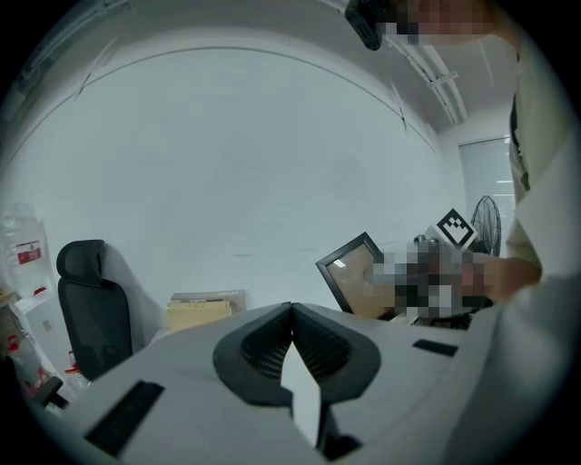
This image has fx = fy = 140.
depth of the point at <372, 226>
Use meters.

The point at <372, 226> appears at a camera distance of 0.709 meters.

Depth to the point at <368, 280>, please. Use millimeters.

In this image, the depth of the point at <368, 280> is roughly 211 millimeters.

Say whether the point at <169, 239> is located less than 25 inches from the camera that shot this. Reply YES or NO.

YES

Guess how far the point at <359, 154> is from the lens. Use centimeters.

The point at <359, 154> appears at a camera distance of 64.7 centimeters.

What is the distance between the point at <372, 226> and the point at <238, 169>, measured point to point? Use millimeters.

Measured in 3D, the distance from the point at <372, 226> to the point at <238, 169> is 729 millimeters.

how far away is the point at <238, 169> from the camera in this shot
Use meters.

Seen from the camera, the point at <238, 169> lies at a depth of 0.460 meters.

